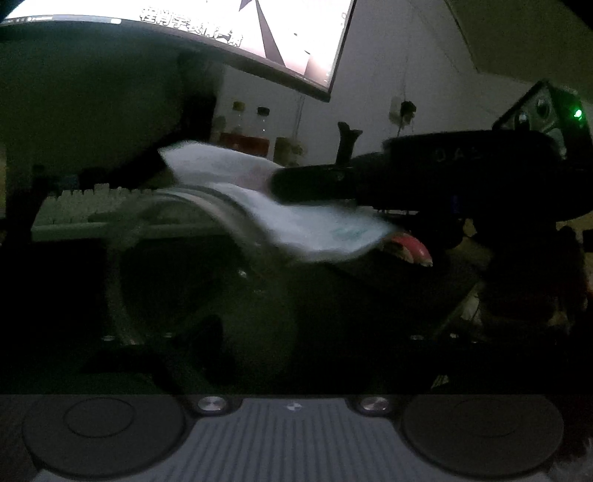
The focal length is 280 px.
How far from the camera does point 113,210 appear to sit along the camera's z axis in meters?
0.309

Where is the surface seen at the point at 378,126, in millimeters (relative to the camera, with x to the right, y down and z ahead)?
(309, -502, 1003)

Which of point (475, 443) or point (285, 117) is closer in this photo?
point (475, 443)

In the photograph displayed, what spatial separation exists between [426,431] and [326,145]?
0.928 metres

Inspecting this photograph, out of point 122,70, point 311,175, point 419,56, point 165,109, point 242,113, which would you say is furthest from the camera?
point 419,56

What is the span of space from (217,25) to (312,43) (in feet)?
0.670

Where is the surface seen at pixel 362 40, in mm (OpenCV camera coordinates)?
(221, -752, 769)

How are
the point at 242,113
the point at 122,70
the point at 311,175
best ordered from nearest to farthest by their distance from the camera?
the point at 311,175, the point at 122,70, the point at 242,113

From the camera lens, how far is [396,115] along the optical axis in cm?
104.4

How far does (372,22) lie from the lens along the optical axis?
751mm

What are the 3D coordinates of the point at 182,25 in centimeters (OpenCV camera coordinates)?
(-15.5, -30.2, 25.4)

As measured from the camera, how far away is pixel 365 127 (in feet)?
3.156

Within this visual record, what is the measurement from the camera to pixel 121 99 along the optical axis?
0.422 meters

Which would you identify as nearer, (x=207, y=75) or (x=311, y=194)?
(x=311, y=194)

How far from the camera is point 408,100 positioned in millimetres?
1049

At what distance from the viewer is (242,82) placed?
0.595 m

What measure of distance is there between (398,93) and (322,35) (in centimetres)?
72.9

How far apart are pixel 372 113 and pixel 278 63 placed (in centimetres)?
67.7

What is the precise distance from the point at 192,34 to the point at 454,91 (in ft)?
5.139

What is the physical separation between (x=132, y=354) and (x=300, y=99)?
0.816 meters

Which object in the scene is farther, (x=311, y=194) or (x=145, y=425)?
(x=311, y=194)

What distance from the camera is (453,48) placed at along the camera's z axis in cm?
109.7

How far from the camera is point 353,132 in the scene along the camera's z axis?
736 millimetres
